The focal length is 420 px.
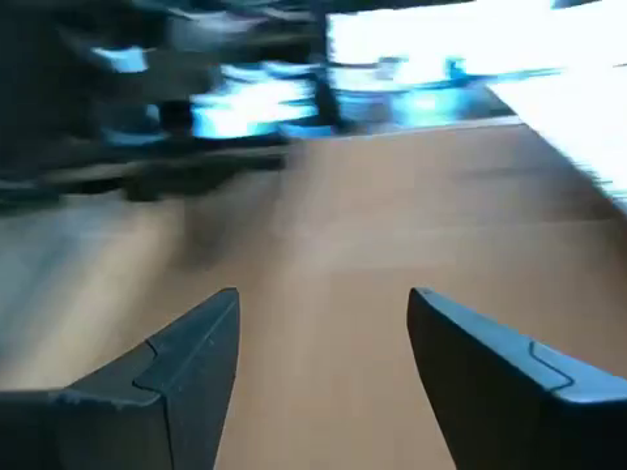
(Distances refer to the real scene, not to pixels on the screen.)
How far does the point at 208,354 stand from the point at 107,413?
0.107ft

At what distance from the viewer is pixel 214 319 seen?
8.3 centimetres

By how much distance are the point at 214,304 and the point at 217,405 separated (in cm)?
2.0

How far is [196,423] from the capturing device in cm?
6.8

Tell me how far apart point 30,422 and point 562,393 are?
0.063 metres

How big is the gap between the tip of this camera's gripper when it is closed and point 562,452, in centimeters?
6.0

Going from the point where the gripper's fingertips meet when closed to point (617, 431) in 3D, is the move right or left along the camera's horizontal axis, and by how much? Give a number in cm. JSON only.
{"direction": "right", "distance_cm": 3.0}

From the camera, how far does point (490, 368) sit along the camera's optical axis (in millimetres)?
73

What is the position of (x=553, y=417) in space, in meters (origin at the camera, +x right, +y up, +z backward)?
(0.033, -0.025, -0.059)

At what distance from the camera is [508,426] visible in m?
0.069

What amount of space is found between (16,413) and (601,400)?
6.5 centimetres

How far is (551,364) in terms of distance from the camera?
68 mm

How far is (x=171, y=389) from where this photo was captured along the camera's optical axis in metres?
0.058

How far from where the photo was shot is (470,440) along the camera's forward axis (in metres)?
0.079

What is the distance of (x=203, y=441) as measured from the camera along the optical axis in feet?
0.241

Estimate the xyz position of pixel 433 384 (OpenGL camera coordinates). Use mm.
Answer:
(26, -33, -93)

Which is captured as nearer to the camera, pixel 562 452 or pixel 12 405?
pixel 12 405

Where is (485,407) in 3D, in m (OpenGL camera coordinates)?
(0.030, -0.030, -0.075)

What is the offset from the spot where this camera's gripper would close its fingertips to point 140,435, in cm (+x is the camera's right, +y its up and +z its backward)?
(-2.5, -0.5, 6.1)

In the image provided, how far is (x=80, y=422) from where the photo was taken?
36 millimetres

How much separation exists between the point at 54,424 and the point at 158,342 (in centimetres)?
3.9
